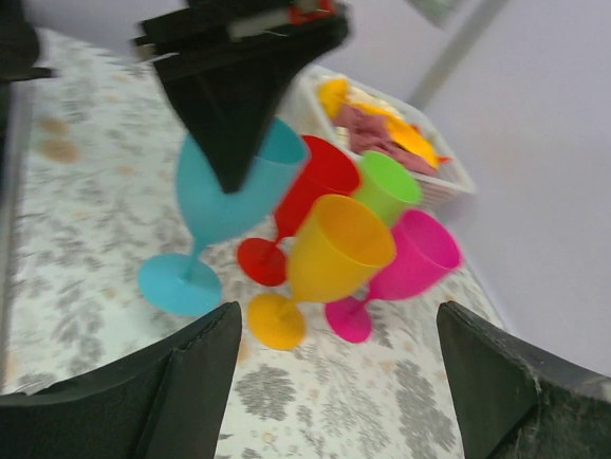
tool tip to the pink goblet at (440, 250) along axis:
22.9cm
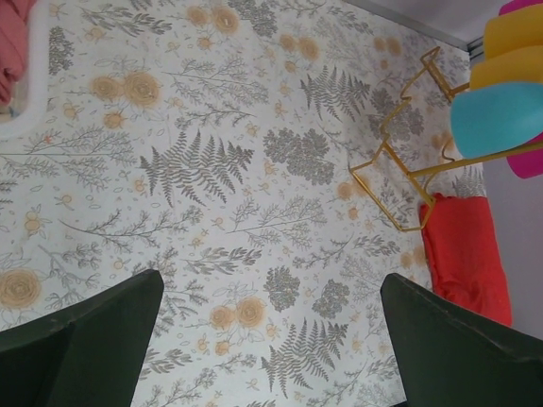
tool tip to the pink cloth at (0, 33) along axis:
22.2cm
